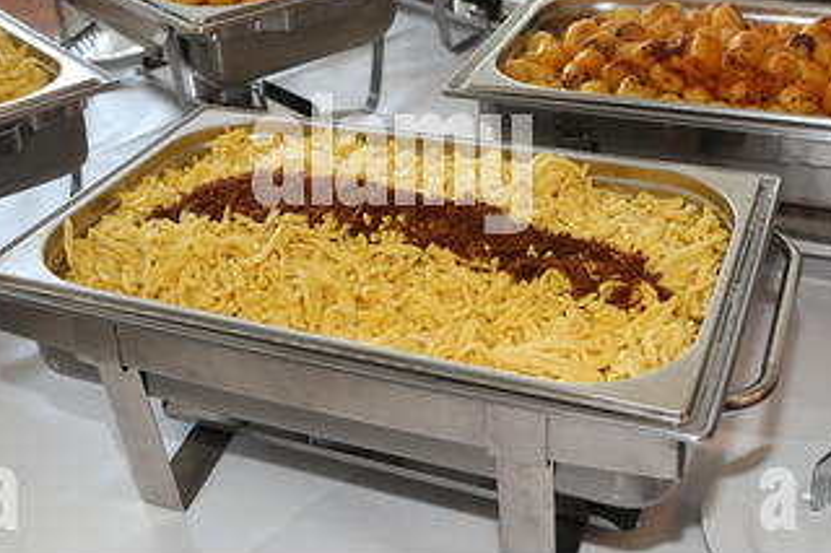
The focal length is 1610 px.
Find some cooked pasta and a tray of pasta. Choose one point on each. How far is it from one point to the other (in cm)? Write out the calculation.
Cooked pasta: pixel (416, 255), depth ~ 111.2 cm
Tray of pasta: pixel (411, 289), depth ~ 107.9 cm
Gap in the image plane ~ 2.2 cm
Depth gap = 111.2 - 107.9 = 3.3 cm
Distance = sqrt(gap in the image plane**2 + depth gap**2) = sqrt(2.2**2 + 3.3**2) = 4.0 cm
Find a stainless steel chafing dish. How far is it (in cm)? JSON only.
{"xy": [396, 382], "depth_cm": 99.3}
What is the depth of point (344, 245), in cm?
113.3
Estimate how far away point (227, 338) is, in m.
1.03
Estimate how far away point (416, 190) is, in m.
1.18
